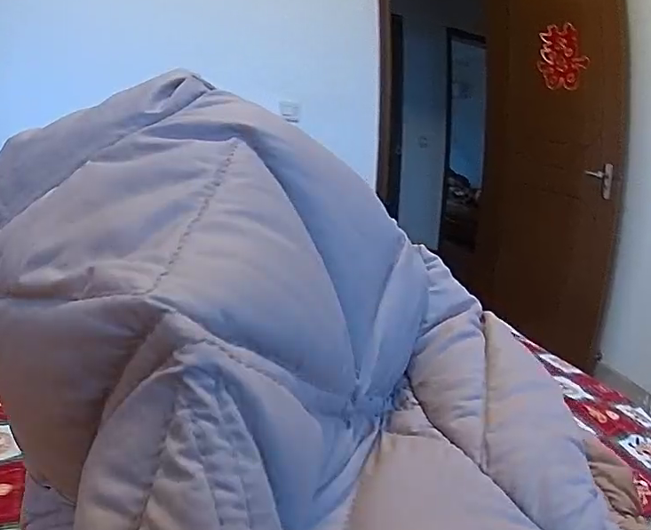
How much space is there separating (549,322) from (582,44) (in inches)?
53.58

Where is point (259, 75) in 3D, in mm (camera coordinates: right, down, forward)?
(-245, -833, 2293)

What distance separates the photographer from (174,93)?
0.135m

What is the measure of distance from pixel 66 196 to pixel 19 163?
0.021 meters

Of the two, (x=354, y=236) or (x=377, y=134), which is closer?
(x=354, y=236)

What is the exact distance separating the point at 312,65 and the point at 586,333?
1712mm

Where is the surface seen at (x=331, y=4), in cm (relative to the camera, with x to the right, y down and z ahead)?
(9.3, -120.4, 234.9)

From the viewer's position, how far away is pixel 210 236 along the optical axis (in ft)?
0.347

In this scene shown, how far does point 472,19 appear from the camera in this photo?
14.431ft

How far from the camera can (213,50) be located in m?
2.185

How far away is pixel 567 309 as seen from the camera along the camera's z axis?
2504mm

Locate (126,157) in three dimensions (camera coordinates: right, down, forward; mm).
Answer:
(-44, -26, 118)

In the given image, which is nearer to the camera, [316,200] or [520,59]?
[316,200]

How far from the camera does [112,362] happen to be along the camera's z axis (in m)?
0.088

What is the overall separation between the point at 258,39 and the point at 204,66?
0.883 feet

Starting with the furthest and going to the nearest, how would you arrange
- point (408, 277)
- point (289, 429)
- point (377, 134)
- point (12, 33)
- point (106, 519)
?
point (377, 134) > point (12, 33) > point (408, 277) > point (289, 429) > point (106, 519)

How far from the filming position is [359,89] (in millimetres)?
2490

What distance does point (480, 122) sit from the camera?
4636 millimetres

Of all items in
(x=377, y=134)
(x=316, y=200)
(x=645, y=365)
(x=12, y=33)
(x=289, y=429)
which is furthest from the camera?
(x=377, y=134)

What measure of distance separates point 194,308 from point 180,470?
2.8 cm

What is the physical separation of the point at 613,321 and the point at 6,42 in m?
2.828

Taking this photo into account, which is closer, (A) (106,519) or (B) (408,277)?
(A) (106,519)

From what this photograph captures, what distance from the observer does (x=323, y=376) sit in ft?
0.378
